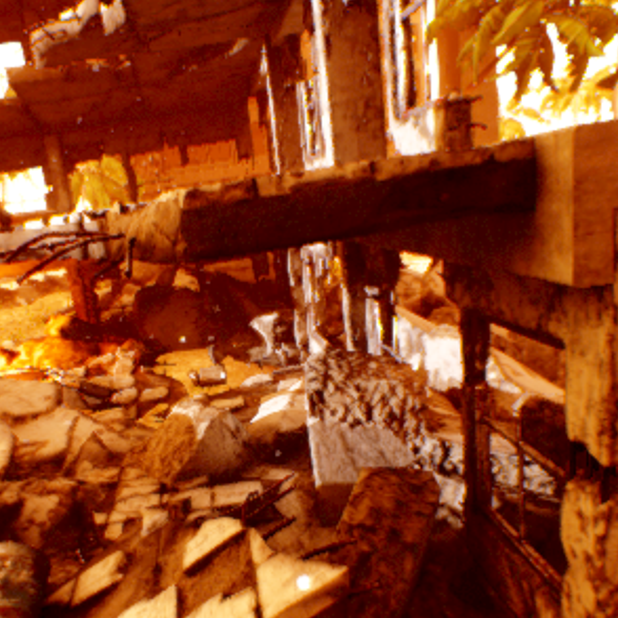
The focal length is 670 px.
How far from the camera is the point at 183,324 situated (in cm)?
1549

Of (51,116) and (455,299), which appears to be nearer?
(455,299)

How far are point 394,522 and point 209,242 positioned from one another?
252 cm

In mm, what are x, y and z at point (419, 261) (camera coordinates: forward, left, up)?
(39186, -5855, 2290)

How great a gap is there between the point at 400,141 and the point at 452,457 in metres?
2.83

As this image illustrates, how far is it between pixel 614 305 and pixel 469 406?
2009mm

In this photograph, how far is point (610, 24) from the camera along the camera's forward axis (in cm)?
2377

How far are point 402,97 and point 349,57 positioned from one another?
6.02 ft

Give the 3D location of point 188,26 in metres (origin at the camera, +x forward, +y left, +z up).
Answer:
(10.16, 1.80, 3.95)

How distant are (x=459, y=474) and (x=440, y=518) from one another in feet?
1.50

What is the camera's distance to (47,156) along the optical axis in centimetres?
1698

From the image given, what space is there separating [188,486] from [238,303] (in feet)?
28.1

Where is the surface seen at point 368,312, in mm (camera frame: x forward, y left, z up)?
(7939, -641, -94)

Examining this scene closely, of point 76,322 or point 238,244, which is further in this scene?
point 76,322

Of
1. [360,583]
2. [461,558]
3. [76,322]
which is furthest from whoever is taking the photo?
[76,322]

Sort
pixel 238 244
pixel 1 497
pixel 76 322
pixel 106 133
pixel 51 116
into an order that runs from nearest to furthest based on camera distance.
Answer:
pixel 238 244 < pixel 1 497 < pixel 76 322 < pixel 51 116 < pixel 106 133

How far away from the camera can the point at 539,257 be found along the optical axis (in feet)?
11.5

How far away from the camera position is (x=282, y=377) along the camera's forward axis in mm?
11614

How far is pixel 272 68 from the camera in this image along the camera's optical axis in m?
12.4

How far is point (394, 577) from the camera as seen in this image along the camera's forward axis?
433cm

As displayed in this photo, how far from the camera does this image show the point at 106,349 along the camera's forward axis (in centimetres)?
1509

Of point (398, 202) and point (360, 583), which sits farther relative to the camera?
point (360, 583)

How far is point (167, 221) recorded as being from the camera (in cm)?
341
